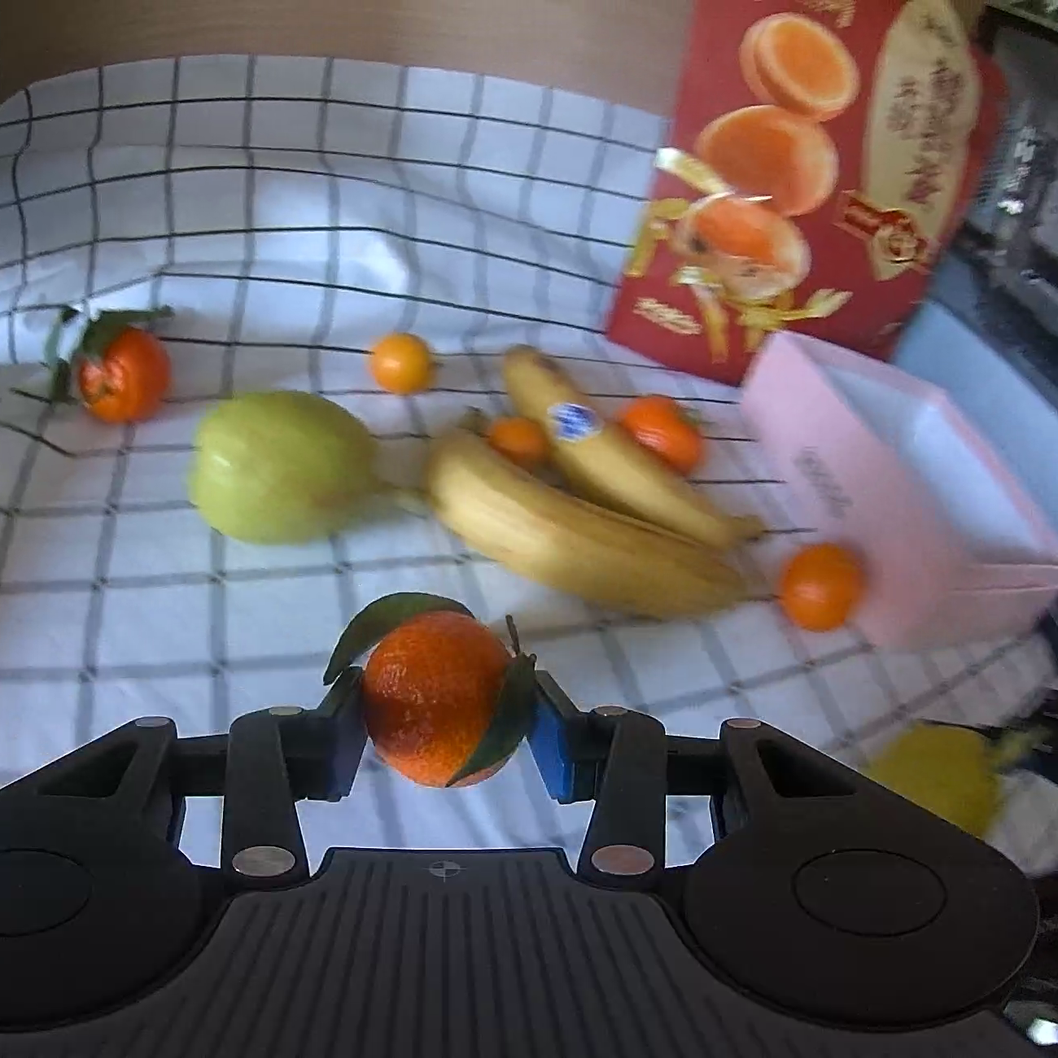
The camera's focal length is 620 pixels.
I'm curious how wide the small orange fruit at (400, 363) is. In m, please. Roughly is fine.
approximately 0.03 m

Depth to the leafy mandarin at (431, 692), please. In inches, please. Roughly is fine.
approximately 5 in

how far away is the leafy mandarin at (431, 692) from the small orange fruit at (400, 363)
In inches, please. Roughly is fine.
approximately 8 in

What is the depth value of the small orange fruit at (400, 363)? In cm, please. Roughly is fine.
approximately 30 cm

